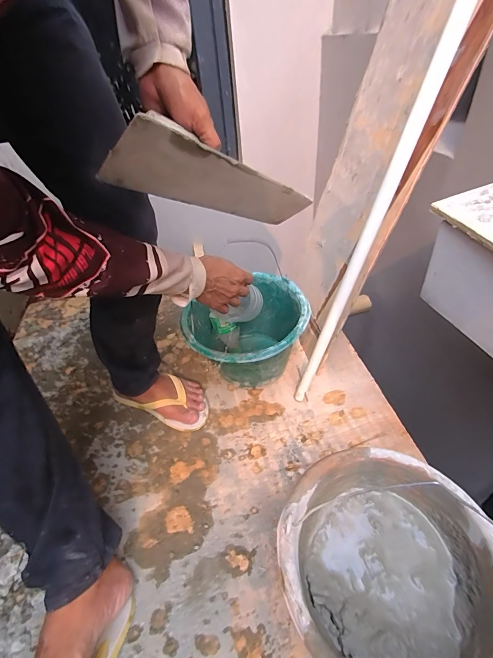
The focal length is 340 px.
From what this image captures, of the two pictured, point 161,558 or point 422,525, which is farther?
point 161,558

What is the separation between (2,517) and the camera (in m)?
0.402

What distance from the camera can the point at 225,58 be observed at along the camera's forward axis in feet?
3.529

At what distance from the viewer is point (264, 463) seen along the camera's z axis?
25.52 inches

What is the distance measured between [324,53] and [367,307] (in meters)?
0.829

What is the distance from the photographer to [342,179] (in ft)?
2.241

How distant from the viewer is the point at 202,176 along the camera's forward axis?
1.363ft

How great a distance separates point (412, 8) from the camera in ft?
1.630

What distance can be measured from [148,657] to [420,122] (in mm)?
774

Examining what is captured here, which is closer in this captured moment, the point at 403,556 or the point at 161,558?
the point at 403,556

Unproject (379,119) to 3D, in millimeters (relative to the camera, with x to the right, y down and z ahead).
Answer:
(225, -354, 572)

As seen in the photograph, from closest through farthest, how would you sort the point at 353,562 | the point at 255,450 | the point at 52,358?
the point at 353,562 < the point at 255,450 < the point at 52,358

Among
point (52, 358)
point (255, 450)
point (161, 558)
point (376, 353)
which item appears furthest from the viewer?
point (376, 353)

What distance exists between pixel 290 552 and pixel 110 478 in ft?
1.334

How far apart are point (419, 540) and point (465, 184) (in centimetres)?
69.1

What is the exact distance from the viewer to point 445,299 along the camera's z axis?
0.465 meters

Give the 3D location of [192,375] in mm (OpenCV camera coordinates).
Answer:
(-131, 112, 825)

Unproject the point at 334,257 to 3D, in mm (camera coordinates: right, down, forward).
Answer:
(184, -149, 706)

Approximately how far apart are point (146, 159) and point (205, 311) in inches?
18.00

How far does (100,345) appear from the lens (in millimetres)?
645

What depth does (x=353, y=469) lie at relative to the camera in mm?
478

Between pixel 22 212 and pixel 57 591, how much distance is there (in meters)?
0.443

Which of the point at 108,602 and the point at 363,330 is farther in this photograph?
the point at 363,330
